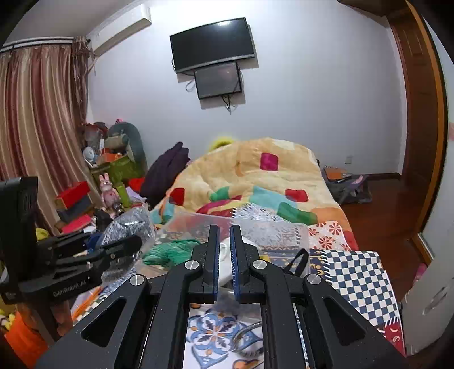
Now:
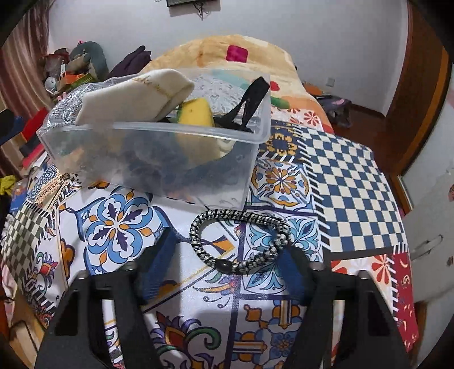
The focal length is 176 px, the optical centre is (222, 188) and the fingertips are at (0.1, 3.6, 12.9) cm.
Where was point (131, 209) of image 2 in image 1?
[224, 324]
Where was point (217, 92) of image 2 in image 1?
[264, 224]
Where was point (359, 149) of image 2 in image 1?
[368, 258]
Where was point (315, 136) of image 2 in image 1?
[336, 258]
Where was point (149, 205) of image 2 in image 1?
[236, 322]
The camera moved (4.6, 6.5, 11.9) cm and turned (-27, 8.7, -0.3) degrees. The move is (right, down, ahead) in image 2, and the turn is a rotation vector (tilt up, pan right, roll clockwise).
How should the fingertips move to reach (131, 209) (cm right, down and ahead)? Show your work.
In image 1: (224, 324)
Lens distortion: too large to triangulate
Depth ≈ 13.8 cm
Right of the camera ≈ -7.9 cm
Down from the camera ≈ 1.8 cm
From the fingertips = (right, down, depth) - fingertips = (-7.9, 1.8, 13.8) - (0.1, 3.6, 12.9) = (-8.0, -1.8, 0.9) cm
Between the fingers? no
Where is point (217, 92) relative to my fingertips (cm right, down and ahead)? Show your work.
In image 1: (264, 224)
Lens distortion: too large to triangulate
Depth ≈ 27.8 cm
Right of the camera ≈ -0.9 cm
Down from the camera ≈ -17.0 cm
From the fingertips = (right, down, depth) - fingertips = (-0.9, -17.0, 27.8) - (0.1, 3.6, 12.9) = (-1.0, -20.6, 14.9) cm
Between the fingers? no
